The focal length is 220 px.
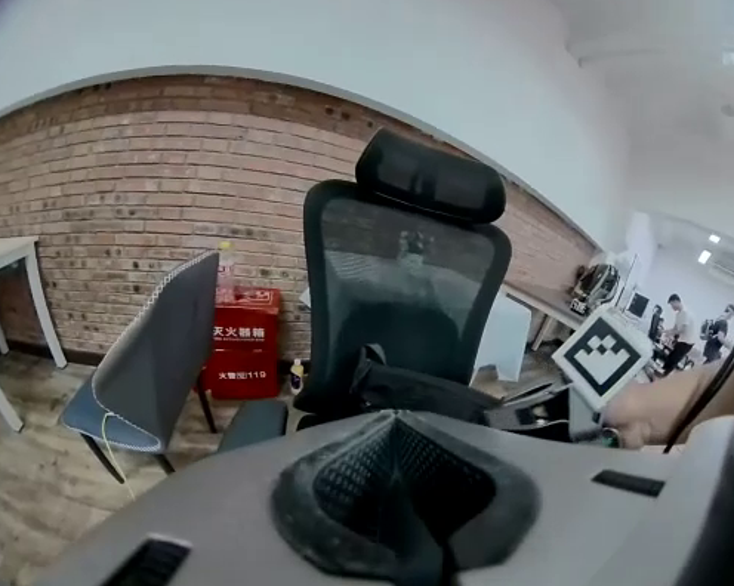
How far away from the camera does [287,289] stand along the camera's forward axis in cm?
106.2

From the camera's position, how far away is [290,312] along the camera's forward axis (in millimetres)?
1109

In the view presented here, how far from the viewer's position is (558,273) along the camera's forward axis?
177.7 centimetres

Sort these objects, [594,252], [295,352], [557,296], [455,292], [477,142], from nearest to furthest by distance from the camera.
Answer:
[455,292] → [477,142] → [295,352] → [557,296] → [594,252]

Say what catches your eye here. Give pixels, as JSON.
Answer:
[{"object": "dark mass", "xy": [412, 389]}]

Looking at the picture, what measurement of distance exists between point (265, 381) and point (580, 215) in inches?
101.77

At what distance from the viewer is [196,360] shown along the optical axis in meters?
0.52

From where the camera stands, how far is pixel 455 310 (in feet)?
1.71

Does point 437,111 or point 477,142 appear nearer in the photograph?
point 437,111

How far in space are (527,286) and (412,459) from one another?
1.82 meters

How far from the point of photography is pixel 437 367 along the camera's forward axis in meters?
0.52

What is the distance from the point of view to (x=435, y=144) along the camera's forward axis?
98.2 cm

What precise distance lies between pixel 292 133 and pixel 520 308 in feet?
3.94

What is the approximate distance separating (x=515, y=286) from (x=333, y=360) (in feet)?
4.66

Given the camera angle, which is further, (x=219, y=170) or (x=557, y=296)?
(x=557, y=296)

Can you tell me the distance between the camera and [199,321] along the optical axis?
48.1cm

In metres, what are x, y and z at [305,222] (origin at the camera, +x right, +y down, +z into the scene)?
(-0.123, -0.140, 0.433)

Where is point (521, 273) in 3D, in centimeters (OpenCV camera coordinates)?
(124.9, -17.7, 157.0)
